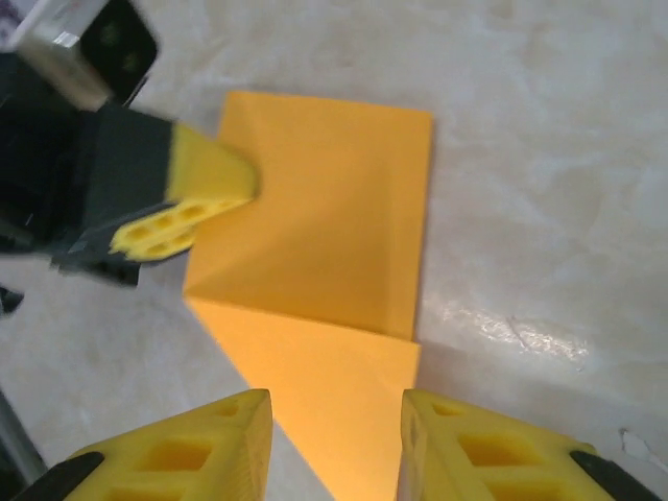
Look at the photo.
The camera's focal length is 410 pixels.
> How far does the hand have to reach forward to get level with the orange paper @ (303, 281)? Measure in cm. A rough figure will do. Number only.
8
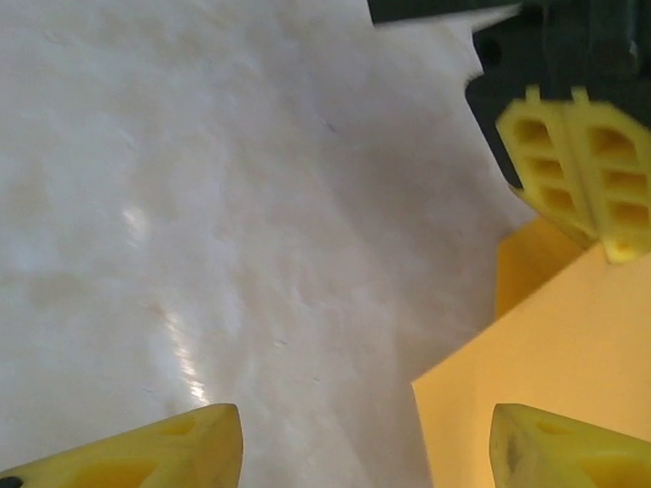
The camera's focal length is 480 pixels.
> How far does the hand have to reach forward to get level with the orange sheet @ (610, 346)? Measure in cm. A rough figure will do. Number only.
5
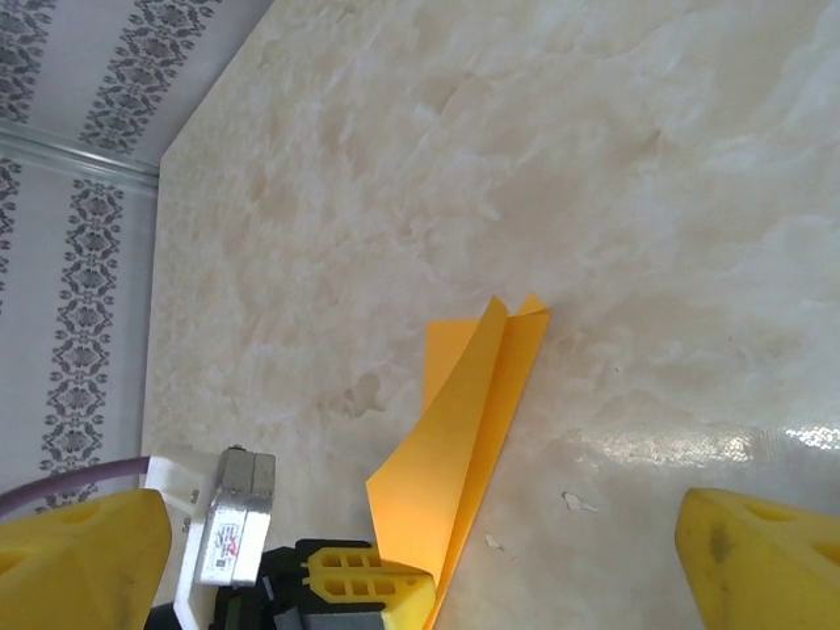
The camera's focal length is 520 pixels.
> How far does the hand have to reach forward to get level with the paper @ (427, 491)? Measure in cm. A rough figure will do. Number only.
11
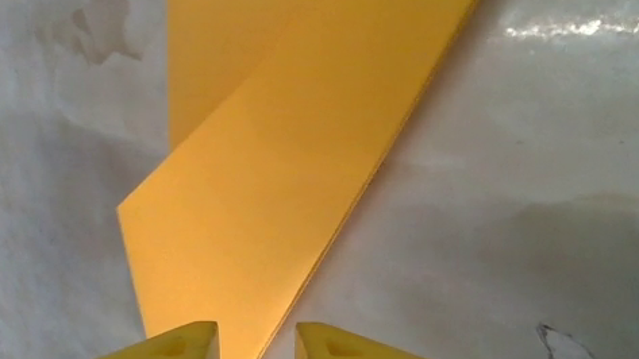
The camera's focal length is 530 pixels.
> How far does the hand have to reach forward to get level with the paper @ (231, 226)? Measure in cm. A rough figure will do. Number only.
4
